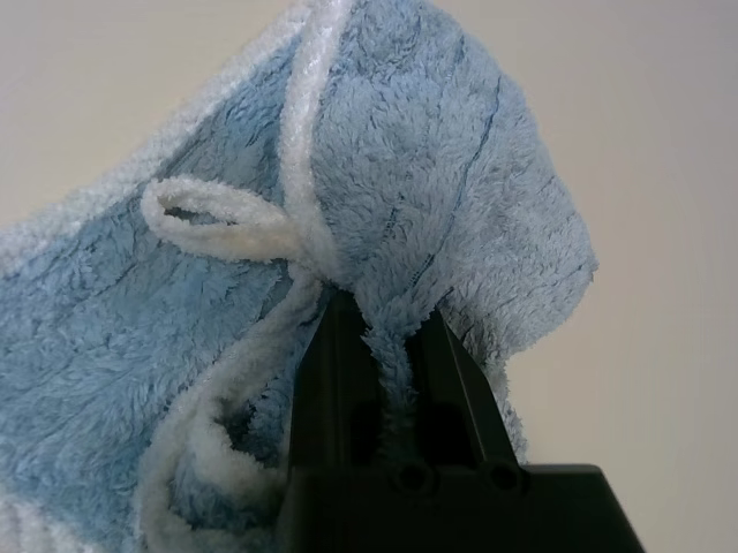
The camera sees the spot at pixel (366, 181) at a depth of 12.2 centimeters.
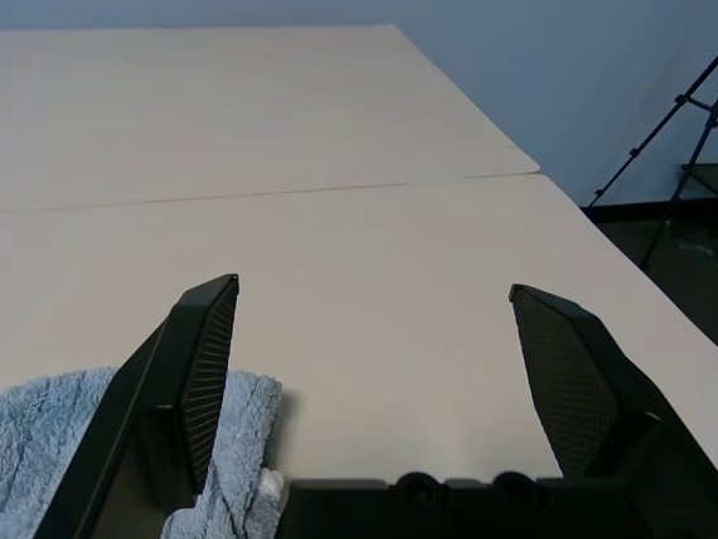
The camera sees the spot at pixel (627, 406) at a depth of 8.2 centimeters.
